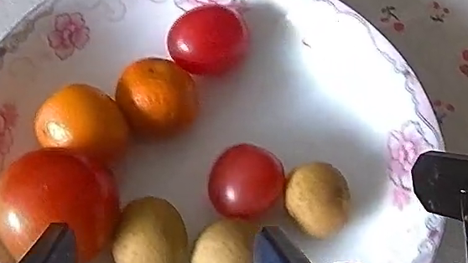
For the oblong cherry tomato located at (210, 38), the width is 3 centimeters.
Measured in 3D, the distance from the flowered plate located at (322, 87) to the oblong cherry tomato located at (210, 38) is 5 centimeters.
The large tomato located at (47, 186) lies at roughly 19 centimeters from the camera.
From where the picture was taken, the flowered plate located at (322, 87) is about 26 centimeters away.
